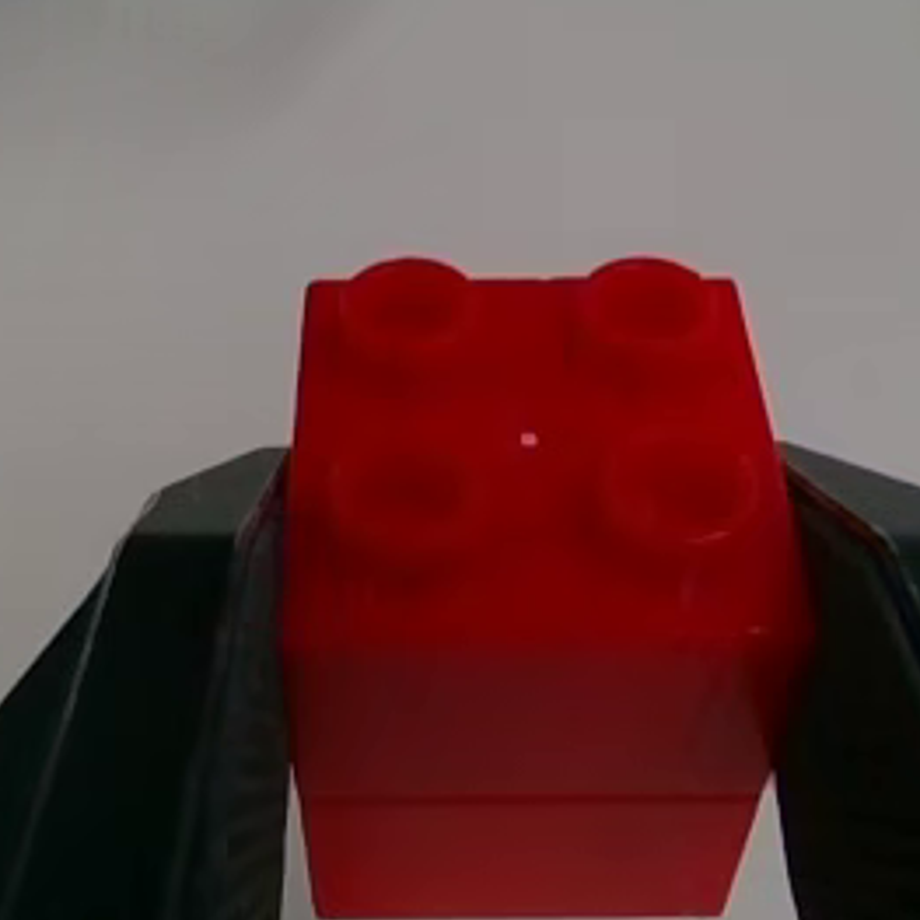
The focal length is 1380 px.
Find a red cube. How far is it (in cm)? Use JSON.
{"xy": [526, 582], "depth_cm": 8.0}
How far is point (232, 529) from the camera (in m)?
0.075
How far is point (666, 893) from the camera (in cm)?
10.0
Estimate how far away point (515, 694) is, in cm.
8.1
